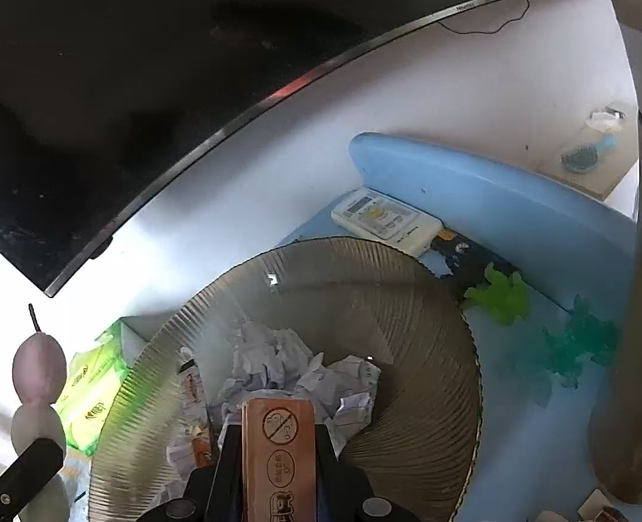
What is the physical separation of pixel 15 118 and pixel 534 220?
352 mm

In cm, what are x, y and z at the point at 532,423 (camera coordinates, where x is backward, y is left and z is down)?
(-16.7, -12.0, 8.0)

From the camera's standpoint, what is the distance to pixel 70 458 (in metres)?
0.339

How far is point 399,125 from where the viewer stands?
0.441m

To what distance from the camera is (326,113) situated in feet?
1.308

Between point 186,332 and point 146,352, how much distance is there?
0.128ft

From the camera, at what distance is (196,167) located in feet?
1.201

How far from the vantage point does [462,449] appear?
0.409ft

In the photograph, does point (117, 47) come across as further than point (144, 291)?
No

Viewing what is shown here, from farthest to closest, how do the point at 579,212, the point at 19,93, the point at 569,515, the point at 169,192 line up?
the point at 169,192
the point at 19,93
the point at 579,212
the point at 569,515

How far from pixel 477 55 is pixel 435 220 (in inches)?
12.77

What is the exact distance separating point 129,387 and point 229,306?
0.108 meters

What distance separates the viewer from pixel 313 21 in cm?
25.9

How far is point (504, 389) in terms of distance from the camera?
0.190 meters

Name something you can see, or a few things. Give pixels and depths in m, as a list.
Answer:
- remote (386, 219): 0.344 m
- skewer (39, 367): 0.140 m
- pink card box (277, 493): 0.081 m

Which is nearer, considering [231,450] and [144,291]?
[231,450]

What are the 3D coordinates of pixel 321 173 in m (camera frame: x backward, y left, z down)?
(-0.428, -0.002, -0.103)

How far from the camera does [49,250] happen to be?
0.237 metres
